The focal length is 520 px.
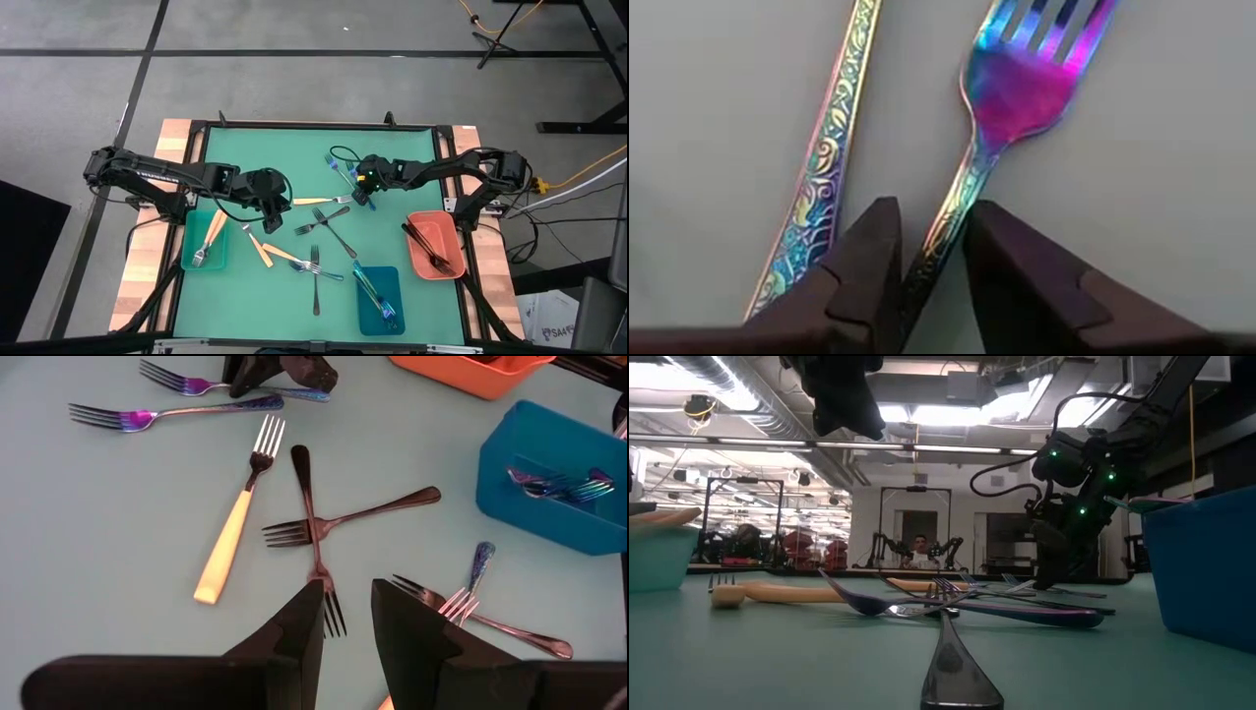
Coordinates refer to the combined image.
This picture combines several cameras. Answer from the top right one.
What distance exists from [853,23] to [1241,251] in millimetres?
91

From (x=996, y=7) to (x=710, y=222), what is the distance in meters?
0.076

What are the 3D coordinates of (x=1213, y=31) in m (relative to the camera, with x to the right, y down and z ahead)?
(0.057, -0.031, 0.116)

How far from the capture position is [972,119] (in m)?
0.110

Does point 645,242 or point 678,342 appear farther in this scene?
point 645,242

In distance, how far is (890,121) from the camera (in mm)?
108

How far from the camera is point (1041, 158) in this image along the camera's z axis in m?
0.109

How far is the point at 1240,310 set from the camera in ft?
0.353

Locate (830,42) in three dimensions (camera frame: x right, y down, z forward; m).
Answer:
(-0.025, -0.029, 0.110)

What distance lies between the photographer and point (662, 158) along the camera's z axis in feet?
0.341

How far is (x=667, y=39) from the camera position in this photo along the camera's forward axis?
4.24 inches

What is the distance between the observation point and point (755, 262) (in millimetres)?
102

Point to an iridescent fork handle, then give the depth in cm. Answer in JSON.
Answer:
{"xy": [951, 224], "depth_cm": 10.6}

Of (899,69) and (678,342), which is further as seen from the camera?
(899,69)

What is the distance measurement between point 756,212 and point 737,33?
40 millimetres

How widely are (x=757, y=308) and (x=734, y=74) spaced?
0.162ft

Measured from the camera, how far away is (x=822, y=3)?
0.111 m

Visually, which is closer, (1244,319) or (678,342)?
(678,342)
